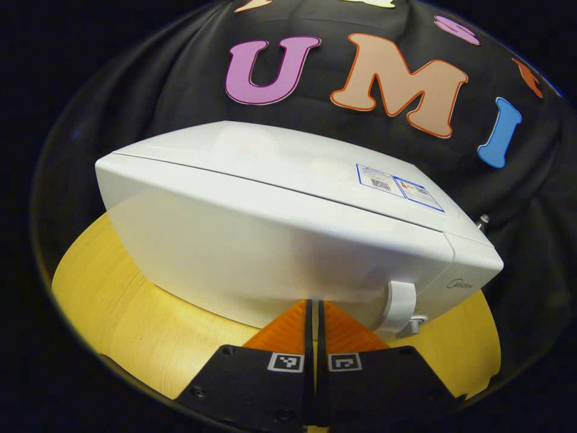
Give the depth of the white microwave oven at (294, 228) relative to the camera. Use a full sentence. Looking through the camera, the white microwave oven at (294, 228) is about 3.6 inches away.
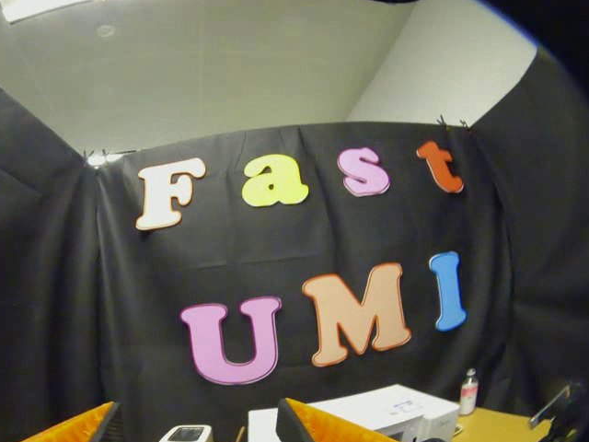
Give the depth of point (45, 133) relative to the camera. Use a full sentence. Looking through the camera, point (45, 133) is about 30.4 inches away.
